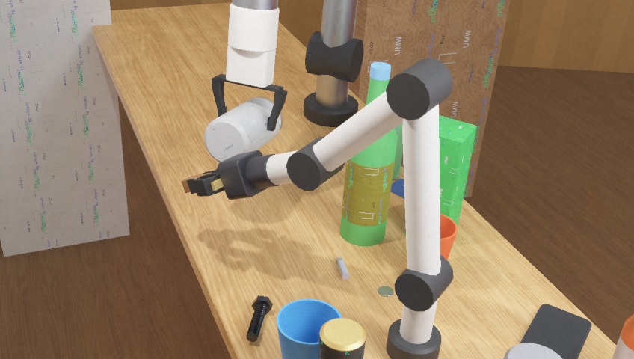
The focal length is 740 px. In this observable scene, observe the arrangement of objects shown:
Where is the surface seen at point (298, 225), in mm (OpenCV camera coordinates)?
(-31, 78, 1254)

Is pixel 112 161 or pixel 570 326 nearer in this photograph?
pixel 570 326

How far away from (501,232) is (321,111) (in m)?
1.203

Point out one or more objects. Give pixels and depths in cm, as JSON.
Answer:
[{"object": "jar", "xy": [241, 129], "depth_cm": 111.7}, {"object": "coin", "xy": [385, 291], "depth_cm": 111.5}, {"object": "bolt", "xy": [258, 316], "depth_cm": 102.5}, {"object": "bottle", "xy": [369, 178], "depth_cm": 114.6}]

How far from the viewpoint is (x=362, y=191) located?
1.160 metres

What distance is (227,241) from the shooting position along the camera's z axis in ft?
3.947

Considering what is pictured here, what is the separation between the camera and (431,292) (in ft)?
2.978

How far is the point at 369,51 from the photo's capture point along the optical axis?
223.4cm

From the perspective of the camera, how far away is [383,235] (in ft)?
4.020

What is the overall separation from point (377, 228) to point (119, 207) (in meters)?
1.332

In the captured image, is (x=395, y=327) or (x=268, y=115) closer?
(x=395, y=327)

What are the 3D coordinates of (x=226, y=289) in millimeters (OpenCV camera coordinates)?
(-134, 163, 1100)

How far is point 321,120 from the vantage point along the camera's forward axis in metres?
1.567

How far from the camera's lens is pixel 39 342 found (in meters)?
1.959

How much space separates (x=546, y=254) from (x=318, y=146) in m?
1.701

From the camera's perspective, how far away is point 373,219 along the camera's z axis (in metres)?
1.188

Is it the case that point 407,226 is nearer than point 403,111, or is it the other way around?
point 403,111

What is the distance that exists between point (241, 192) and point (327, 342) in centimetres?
28.8
